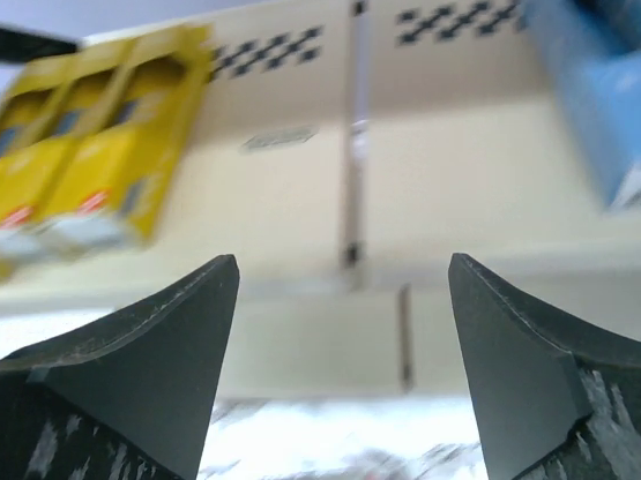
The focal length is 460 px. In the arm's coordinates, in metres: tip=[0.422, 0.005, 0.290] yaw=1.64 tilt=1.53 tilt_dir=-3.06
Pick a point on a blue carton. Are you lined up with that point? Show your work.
Blue carton: pixel (635, 119)
Where the gripper would land if it went straight down: (426, 433)
Error right in the image ≈ 0.116 m
Error up in the image ≈ 0.060 m
Image right, in the arm's axes = (cos(yaw), sin(yaw)) = (cos(1.64), sin(1.64)) = (-0.069, 0.998)
Image up, in the arm's axes = (-sin(yaw), cos(yaw)) = (-0.998, -0.069)
Move = error right × image right + error up × image up = 0.116 × (-0.069, 0.998) + 0.060 × (-0.998, -0.069) = (-0.068, 0.112) m
New position = tip + move = (0.422, 0.005) + (-0.068, 0.112) = (0.354, 0.117) m
Length of the move = √((-0.068)² + 0.112²) = 0.131 m
Lined up (within 0.02 m)? 0.131 ≥ 0.02, so no
